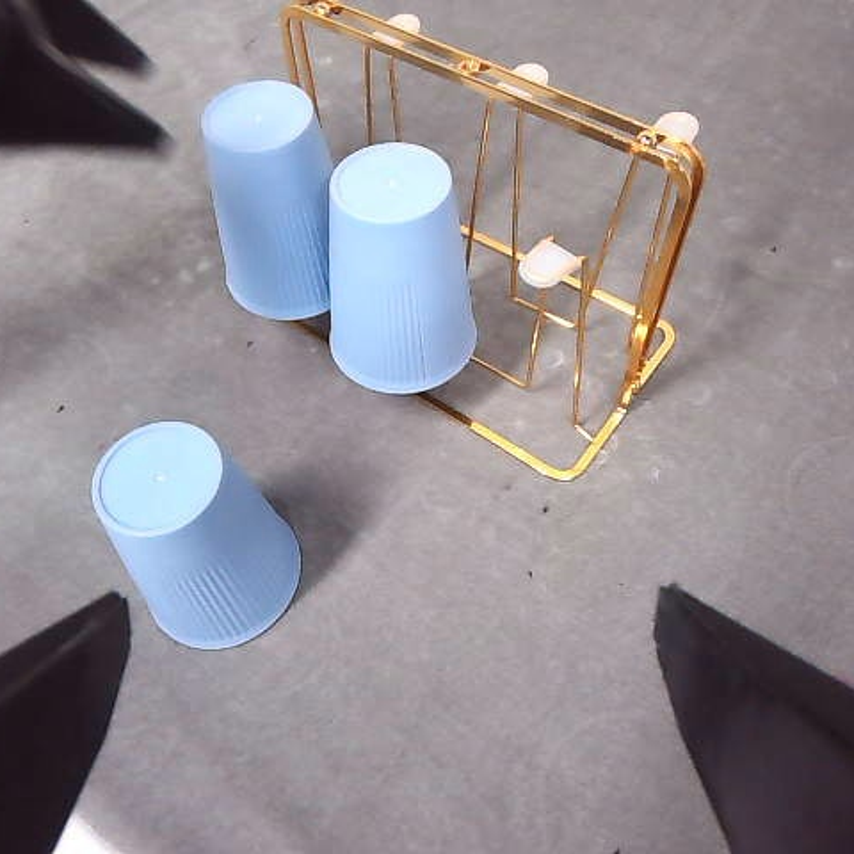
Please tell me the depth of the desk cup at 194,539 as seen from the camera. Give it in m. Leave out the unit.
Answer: 0.337
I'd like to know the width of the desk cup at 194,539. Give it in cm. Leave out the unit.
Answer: 6.7
